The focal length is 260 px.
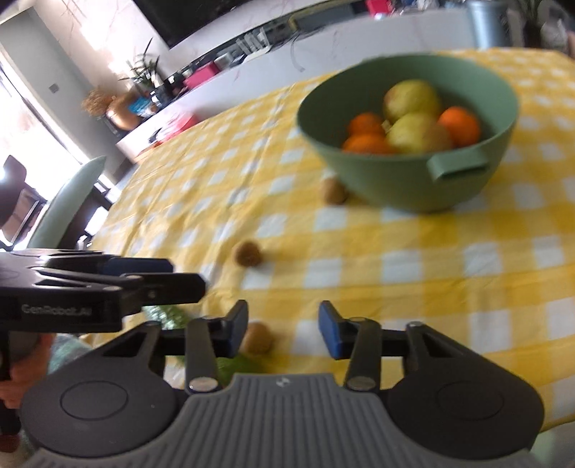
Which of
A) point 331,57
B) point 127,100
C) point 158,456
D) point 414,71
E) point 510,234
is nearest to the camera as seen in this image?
point 158,456

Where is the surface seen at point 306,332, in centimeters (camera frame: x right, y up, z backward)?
(1.7, -6.6, -19.0)

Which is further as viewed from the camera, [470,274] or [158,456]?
[470,274]

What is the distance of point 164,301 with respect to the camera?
0.468ft

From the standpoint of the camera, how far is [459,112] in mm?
187

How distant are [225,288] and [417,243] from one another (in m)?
0.17

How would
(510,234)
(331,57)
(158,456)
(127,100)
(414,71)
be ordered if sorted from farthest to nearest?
1. (127,100)
2. (331,57)
3. (414,71)
4. (510,234)
5. (158,456)

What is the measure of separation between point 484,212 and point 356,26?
1577 mm

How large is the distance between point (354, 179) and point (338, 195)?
0.182ft

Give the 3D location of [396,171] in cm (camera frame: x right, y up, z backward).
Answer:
(6.7, 4.2, -14.6)

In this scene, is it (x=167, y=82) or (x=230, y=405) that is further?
(x=167, y=82)

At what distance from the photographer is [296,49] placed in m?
1.34

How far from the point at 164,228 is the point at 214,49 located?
1.94 meters

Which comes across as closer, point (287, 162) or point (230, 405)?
point (230, 405)

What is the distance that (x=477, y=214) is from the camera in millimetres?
174

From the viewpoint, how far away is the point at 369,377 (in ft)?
0.20

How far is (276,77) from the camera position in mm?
1519

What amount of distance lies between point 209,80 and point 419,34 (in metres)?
1.45

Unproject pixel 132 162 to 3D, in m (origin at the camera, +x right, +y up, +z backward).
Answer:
(-1.581, 0.832, -2.423)

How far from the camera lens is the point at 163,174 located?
0.52 m

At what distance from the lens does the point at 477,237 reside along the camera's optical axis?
16.5cm

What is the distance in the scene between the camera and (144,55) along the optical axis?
5.204 feet

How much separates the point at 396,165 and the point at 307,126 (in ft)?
0.35
